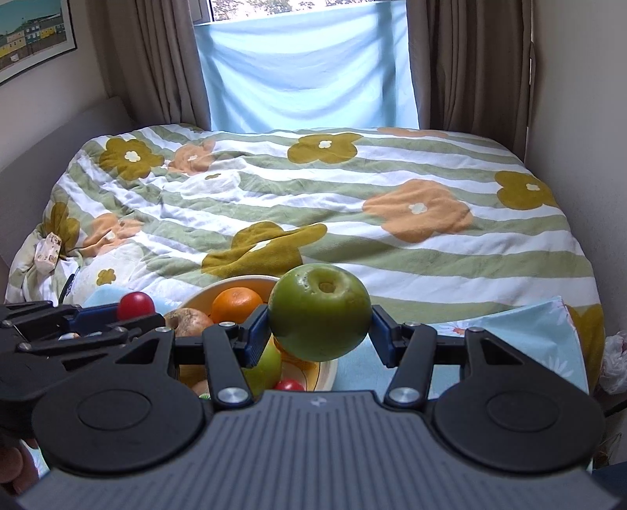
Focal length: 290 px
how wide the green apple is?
46mm
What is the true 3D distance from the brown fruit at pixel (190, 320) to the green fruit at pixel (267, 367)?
~88mm
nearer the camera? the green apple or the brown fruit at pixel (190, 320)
Pretty sure it's the green apple.
